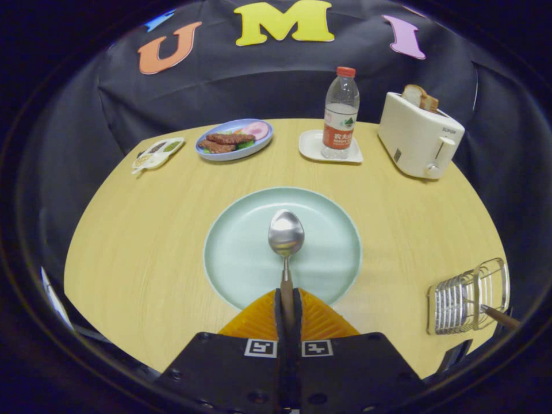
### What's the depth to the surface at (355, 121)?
The estimated depth of the surface at (355, 121) from the camera is 295 mm.

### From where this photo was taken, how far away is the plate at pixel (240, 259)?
The picture puts the plate at pixel (240, 259) at a depth of 246 mm.

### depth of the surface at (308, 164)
The depth of the surface at (308, 164) is 382 mm.

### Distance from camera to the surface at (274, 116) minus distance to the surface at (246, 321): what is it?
Compared with the surface at (246, 321), the surface at (274, 116) is farther from the lens by 549 mm.

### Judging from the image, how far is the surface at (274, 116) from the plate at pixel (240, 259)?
Taking depth into account, the surface at (274, 116) and the plate at pixel (240, 259) are 623 mm apart.

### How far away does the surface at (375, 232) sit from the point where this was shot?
The surface at (375, 232) sits 258 mm from the camera.

